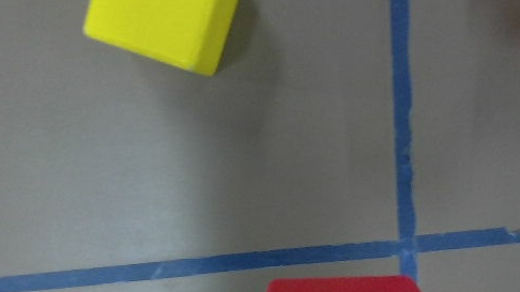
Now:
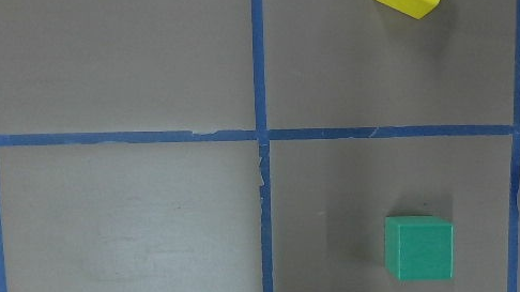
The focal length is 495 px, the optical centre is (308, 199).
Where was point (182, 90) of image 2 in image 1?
out of view
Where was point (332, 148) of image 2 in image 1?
out of view
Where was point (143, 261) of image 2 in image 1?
out of view
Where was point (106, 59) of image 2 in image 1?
out of view
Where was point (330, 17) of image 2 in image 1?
[50, 85]
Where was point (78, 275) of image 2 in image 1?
out of view
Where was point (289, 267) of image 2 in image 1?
out of view
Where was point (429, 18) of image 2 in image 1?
[229, 70]
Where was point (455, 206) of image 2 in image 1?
out of view
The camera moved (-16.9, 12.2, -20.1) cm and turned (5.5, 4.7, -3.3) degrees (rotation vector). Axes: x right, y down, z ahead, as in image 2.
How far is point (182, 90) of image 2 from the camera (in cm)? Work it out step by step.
Same point in image 1: out of view, so can't triangulate
Depth by eye ≈ 44.5 cm
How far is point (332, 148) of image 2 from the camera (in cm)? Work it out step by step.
Same point in image 1: out of view, so can't triangulate
Depth by eye ≈ 46.1 cm
